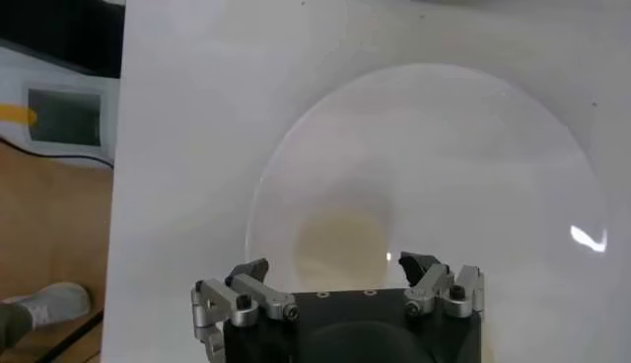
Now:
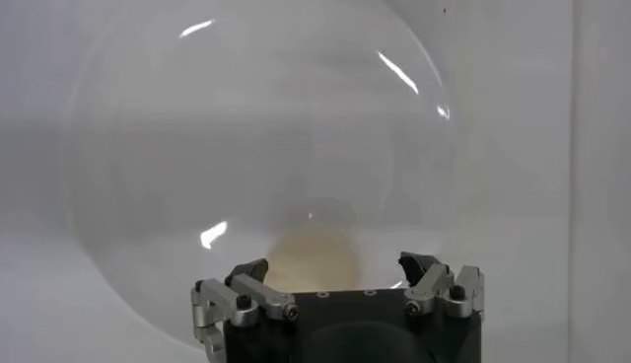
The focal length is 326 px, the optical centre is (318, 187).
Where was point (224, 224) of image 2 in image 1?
hidden
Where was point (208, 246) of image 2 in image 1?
hidden
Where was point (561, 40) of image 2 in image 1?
out of view
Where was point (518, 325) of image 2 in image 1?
out of view
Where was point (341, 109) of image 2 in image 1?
[481, 201]
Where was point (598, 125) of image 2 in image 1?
out of view
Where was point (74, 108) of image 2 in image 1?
[252, 188]
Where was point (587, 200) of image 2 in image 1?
out of view
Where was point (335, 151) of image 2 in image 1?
[472, 240]
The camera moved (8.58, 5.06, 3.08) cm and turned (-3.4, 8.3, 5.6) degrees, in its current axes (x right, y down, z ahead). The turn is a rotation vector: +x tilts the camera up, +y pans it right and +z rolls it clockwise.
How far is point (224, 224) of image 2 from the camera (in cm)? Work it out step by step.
In image 1: hidden, so can't triangulate
Depth by eye ≈ 26.9 cm
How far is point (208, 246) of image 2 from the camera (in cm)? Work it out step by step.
In image 1: hidden, so can't triangulate
Depth by eye ≈ 26.7 cm
